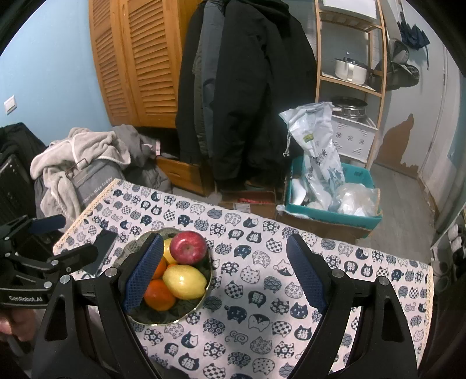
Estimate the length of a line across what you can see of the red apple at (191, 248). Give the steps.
Real size ≈ 7.3 cm
Opposite edges: (169, 248), (207, 248)
Size in the image = 207 - 169 = 38 px
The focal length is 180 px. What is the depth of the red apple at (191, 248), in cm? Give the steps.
Distance = focal length * real size / size in the image = 180 * 7.3 / 38 = 34.6 cm
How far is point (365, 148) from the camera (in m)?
0.567
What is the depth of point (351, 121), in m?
0.535
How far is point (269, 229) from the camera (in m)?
0.419
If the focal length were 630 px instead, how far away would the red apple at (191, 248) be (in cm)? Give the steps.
Distance = focal length * real size / size in the image = 630 * 7.3 / 38 = 121.0 cm
